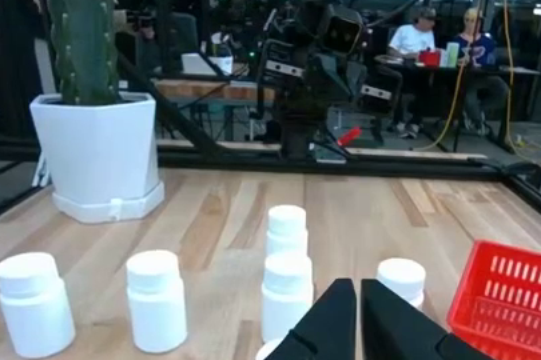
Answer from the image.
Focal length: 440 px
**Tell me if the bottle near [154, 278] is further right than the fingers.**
nope

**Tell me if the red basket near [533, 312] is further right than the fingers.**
yep

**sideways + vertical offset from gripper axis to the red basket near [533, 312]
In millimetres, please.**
It's 180 millimetres right and 156 millimetres down.

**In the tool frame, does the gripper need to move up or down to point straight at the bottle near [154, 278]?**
In the end effector's frame, the vertical direction toward the bottle near [154, 278] is down.

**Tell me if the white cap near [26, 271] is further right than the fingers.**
nope

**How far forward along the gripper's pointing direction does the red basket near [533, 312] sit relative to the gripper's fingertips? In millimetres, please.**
248 millimetres ahead.

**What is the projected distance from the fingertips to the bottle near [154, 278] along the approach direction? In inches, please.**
About 7.0 inches, forward only.

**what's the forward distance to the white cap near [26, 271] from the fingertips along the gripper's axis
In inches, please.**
Around 6.7 inches forward.

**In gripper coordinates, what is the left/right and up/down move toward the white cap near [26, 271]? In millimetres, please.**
Move the gripper 215 millimetres left and 76 millimetres down.

